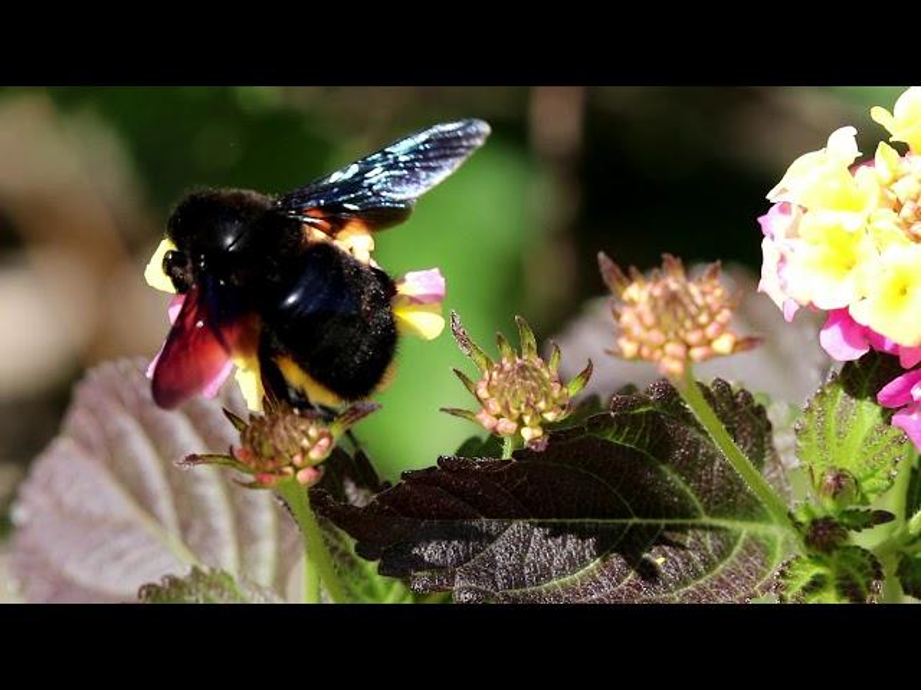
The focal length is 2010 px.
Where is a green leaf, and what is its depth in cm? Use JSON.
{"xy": [584, 515], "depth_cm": 17.1}
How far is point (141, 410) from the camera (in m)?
0.22
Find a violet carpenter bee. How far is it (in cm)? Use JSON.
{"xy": [300, 278], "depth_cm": 17.9}
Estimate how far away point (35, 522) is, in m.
0.23
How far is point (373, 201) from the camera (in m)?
0.19
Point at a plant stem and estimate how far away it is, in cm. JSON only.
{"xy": [734, 453], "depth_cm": 16.3}
